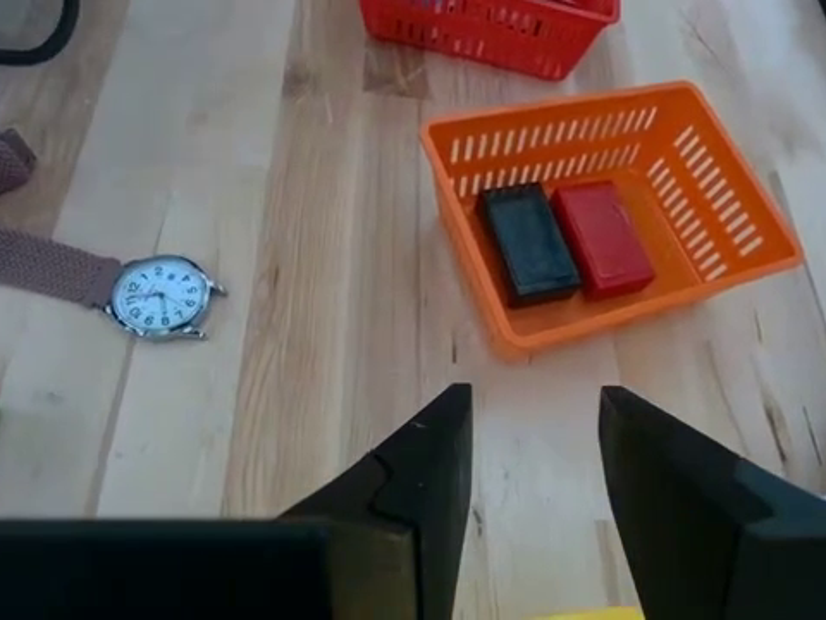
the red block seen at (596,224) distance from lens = 11.4 in
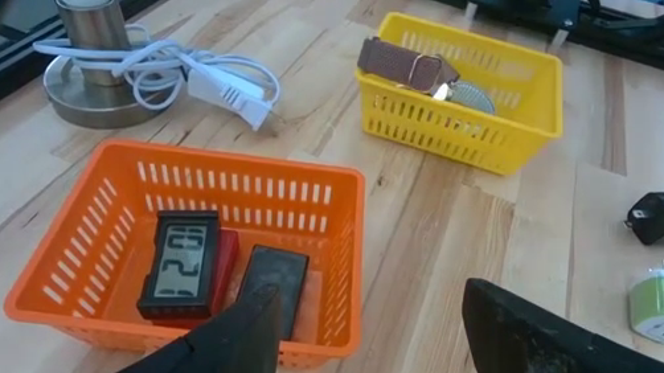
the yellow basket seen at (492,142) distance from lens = 12.5 in
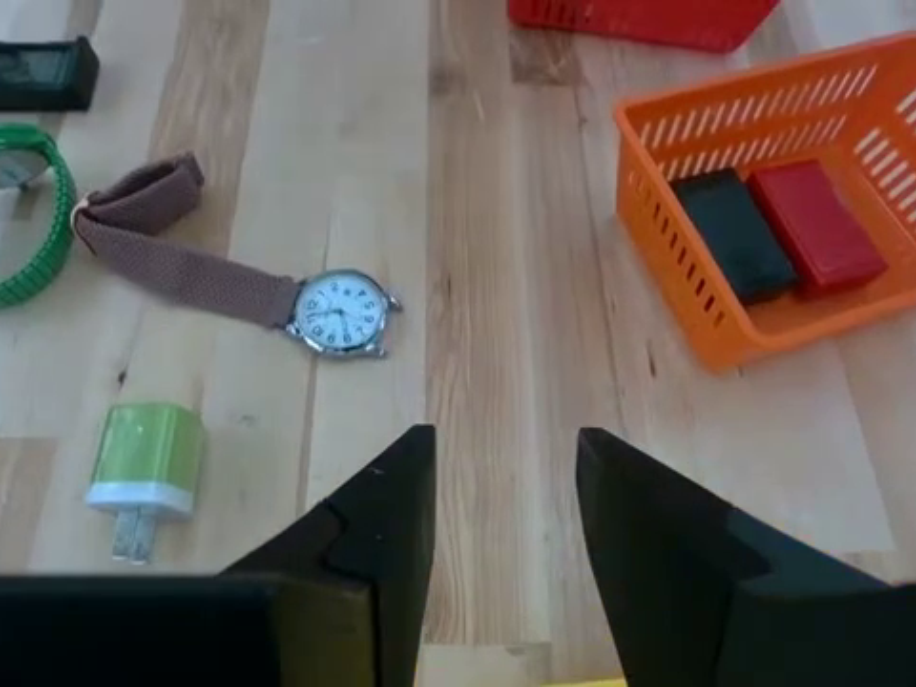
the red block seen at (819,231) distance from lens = 10.4 in
